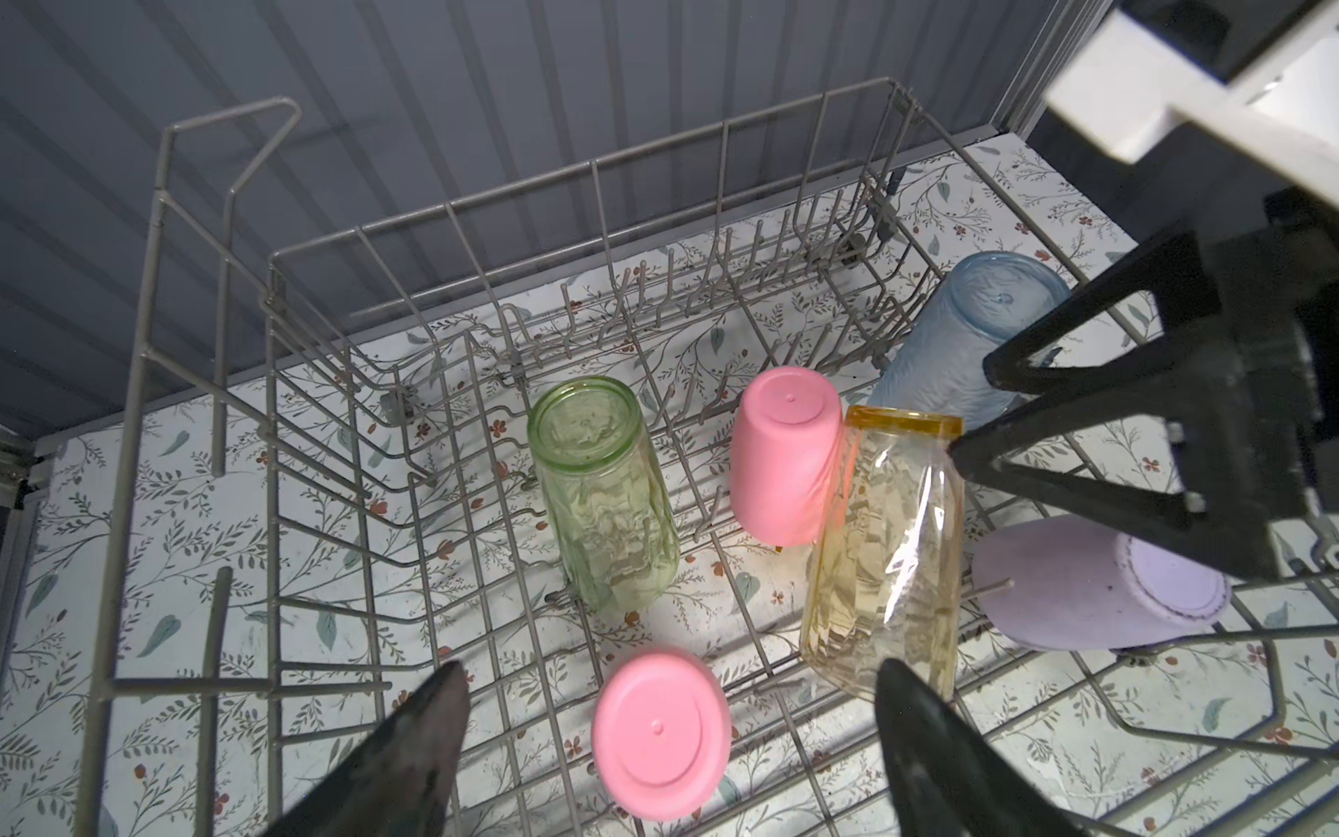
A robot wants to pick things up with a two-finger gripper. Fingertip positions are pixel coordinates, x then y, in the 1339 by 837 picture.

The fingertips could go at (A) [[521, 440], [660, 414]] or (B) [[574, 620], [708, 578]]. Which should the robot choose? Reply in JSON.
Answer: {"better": "A", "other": "misses"}

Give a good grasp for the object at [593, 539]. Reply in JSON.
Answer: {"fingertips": [[529, 485], [661, 446]]}

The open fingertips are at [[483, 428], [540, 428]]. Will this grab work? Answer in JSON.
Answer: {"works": false, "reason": "off_balance"}

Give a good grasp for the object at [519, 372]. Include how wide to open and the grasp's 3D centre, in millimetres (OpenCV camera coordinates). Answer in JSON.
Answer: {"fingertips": [[495, 371], [549, 370]], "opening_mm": 52, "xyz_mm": [-140, -42, 445]}

